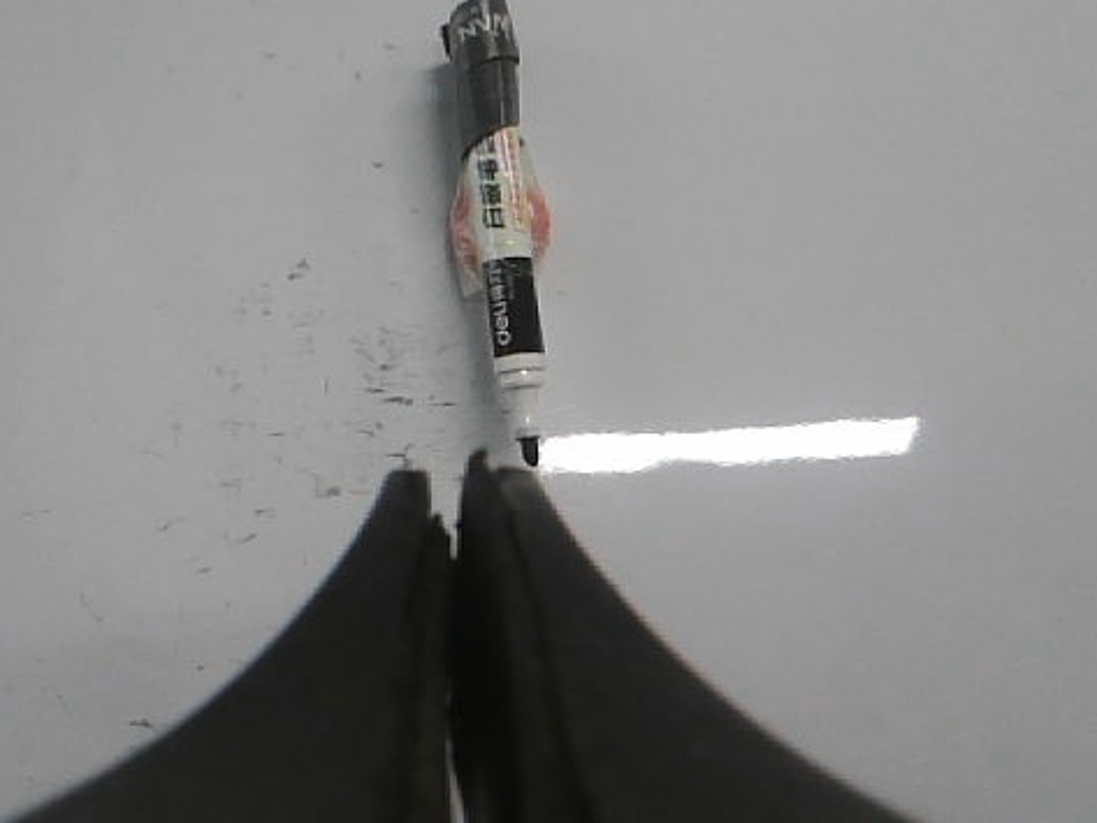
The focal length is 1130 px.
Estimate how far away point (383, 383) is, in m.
0.338
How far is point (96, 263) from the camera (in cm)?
34.7
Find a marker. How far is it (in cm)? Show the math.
Position in the image: (502, 221)
Edge pixels: (451, 232), (548, 227)
Span in the image = √((548 − 451)² + (232 − 227)²) = 97 px
Physical span ≈ 2.9 cm
Depth = focal length × physical span ÷ span in the image = 1130 × 2.9 ÷ 97 = 33.8 cm
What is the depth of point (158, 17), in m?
0.362
